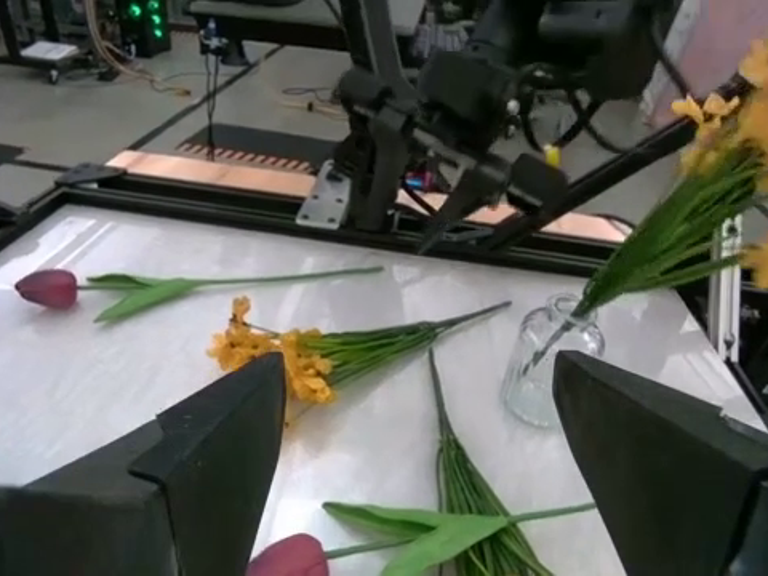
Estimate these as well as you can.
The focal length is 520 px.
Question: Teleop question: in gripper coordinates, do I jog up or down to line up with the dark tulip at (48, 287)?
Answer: Down

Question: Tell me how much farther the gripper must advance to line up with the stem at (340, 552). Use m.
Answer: ~0.136 metres

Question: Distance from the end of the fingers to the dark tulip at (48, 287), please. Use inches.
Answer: ~17.6 inches

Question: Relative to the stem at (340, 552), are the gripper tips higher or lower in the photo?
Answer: Higher

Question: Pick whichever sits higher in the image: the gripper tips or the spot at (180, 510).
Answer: The gripper tips

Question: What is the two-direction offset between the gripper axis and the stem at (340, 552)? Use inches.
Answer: Left: 1.1 inches and down: 7.5 inches

